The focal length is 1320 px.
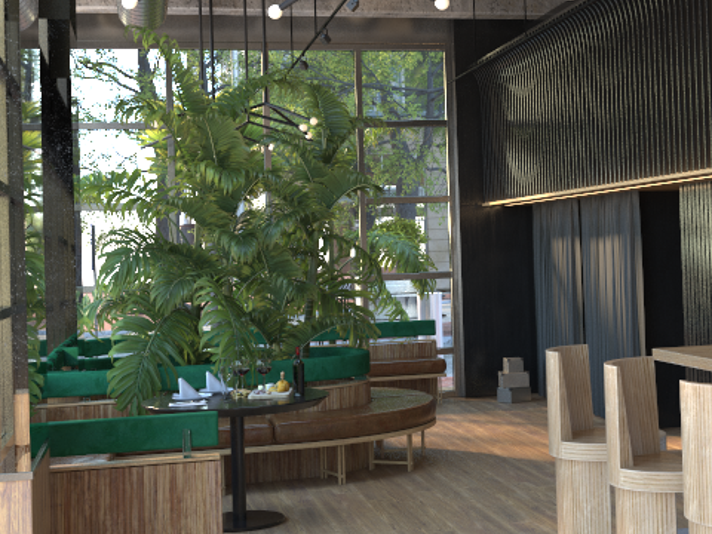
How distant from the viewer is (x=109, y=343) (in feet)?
43.1

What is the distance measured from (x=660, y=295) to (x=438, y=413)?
9.16 feet

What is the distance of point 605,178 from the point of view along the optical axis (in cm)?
1017

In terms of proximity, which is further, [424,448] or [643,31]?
[424,448]

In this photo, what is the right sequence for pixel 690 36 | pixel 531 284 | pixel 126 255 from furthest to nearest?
pixel 531 284
pixel 126 255
pixel 690 36

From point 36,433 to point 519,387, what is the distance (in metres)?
8.18

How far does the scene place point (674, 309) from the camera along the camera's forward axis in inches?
435

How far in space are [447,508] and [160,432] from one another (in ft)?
7.60

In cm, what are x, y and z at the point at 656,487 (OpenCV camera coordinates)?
(116, 85, 502)

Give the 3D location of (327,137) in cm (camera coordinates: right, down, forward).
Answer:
(-22, -101, 1028)

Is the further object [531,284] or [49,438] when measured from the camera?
[531,284]

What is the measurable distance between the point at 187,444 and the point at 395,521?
1.79 metres

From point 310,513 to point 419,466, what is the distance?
1.70 metres

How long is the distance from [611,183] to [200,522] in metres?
4.82

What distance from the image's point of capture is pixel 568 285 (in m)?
12.7

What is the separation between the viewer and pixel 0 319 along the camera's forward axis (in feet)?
17.8

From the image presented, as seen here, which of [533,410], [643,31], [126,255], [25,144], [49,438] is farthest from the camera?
[533,410]

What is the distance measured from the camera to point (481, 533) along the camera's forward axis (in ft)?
24.3

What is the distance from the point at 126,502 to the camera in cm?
651

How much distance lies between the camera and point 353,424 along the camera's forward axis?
361 inches

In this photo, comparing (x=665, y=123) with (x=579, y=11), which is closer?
(x=665, y=123)

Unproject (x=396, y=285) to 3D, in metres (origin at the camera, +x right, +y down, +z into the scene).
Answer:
(0.44, 0.19, 14.06)

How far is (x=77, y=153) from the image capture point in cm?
1010
